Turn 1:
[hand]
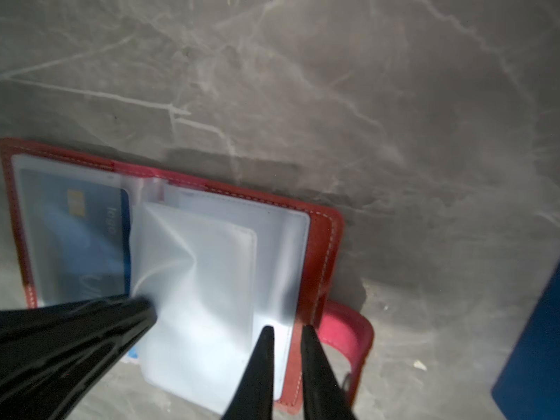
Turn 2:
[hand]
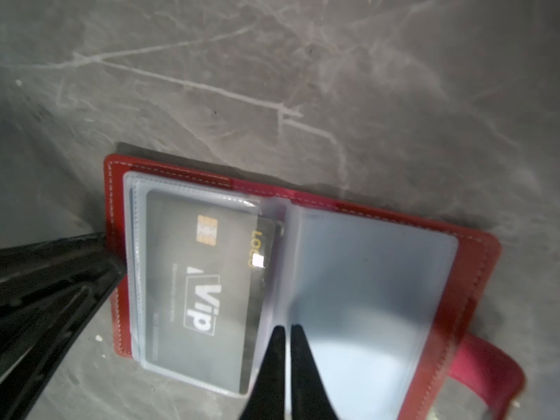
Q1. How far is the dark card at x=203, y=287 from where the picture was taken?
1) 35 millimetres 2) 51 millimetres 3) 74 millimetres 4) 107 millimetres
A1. 4

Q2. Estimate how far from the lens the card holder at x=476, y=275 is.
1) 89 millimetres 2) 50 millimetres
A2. 1

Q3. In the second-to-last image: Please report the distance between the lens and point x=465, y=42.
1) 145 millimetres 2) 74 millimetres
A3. 2

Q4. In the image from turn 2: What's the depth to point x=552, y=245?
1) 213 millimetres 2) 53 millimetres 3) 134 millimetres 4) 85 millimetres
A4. 4

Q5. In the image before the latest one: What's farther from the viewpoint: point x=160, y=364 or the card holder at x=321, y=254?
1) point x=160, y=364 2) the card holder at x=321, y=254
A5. 1

